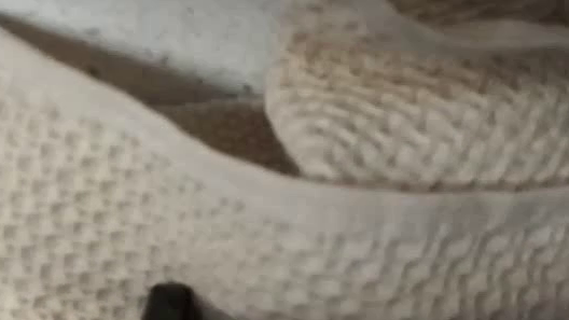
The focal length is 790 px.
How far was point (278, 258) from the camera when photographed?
13.7cm

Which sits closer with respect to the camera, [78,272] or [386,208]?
[386,208]

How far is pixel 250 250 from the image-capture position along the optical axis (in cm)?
14.0

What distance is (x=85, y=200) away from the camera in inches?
5.98

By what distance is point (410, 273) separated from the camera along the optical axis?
133 mm

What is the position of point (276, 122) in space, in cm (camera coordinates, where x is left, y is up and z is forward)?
(0.1, 0.6, 13.6)

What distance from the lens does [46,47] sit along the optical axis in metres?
0.159

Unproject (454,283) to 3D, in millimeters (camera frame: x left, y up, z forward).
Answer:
(-29, -21, 133)

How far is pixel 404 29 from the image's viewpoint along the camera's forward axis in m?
0.128

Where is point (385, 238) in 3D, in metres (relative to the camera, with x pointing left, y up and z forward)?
(-0.017, -0.013, 0.130)

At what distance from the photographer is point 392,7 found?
127mm

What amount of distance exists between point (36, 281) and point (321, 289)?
0.206 feet

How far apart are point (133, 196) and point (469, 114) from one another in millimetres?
64

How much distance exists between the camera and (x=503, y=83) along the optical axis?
13.0 centimetres

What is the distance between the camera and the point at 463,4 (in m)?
0.133

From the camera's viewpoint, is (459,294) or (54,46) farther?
(54,46)

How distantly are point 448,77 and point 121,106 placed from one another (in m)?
0.059

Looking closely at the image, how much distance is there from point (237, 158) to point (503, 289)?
0.168ft

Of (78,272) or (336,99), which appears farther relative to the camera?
(78,272)

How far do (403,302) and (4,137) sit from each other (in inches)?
3.25

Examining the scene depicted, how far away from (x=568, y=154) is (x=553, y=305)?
1.06 inches
